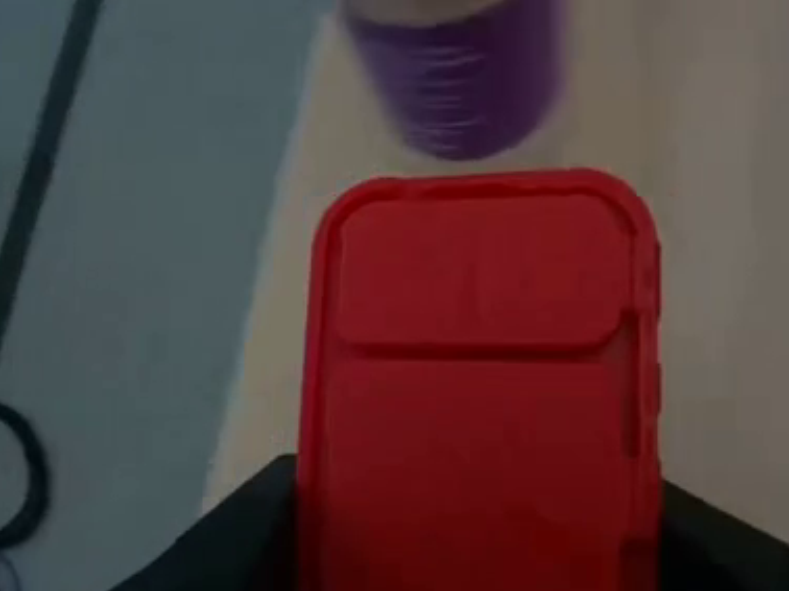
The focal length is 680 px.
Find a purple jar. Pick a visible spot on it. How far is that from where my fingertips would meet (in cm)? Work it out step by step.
Where the fingertips would meet: pixel (469, 495), depth ~ 11.0 cm
Purple jar: pixel (460, 51), depth ~ 12.8 cm
Ahead = object depth - fingertip depth = 12.8 - 11.0 = 1.8 cm
Right of the fingertips ~ 0.0 cm
Down from the fingertips ~ -8.1 cm
Total distance = sqrt(ahead**2 + right**2 + down**2) = sqrt(1.8**2 + 0.0**2 + (-8.1)**2) = 8.3 cm
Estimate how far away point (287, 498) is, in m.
0.089
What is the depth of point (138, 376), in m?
1.227
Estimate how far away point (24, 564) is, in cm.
121.3
